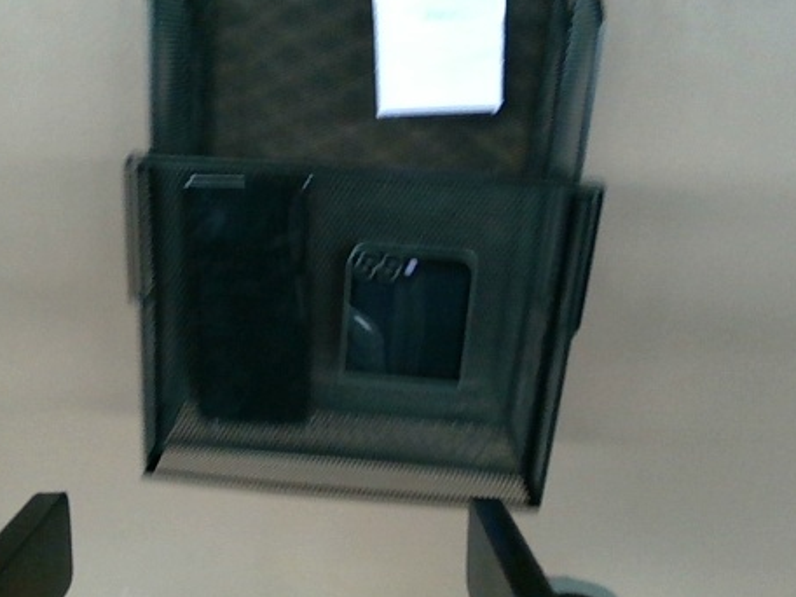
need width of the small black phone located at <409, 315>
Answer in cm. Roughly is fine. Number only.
7

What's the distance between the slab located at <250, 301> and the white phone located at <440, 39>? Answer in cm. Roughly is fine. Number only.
19

